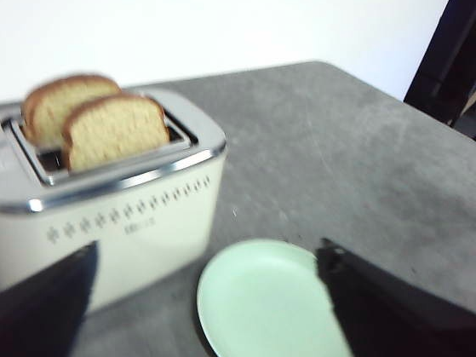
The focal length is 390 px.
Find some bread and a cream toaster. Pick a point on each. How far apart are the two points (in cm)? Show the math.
Bread: pixel (113, 127), depth ≈ 35.2 cm
Cream toaster: pixel (146, 205), depth ≈ 36.5 cm
Difference across the image ≈ 7.7 cm
Depth difference = 36.5 - 35.2 = 1.3 cm
Total distance = sqrt(difference across the image^2 + depth difference^2) = sqrt(7.7^2 + 1.3^2) = 7.8 cm
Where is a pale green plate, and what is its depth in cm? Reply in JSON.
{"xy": [268, 322], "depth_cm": 44.7}
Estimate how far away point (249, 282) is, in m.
0.486
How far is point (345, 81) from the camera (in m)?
1.080
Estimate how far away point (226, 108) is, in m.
0.847
